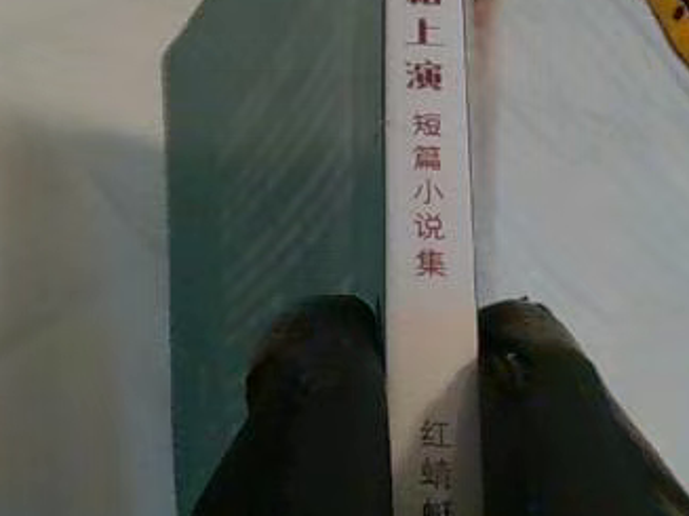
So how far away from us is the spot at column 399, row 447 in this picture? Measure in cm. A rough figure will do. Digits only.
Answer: 8
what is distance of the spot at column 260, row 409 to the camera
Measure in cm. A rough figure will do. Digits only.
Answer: 7
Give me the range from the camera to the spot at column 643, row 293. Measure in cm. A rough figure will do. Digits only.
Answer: 46
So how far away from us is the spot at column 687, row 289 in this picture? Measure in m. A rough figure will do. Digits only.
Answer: 0.49
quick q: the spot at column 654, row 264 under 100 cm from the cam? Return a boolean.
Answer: True
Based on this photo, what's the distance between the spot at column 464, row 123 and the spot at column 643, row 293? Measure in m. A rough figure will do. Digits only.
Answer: 0.40
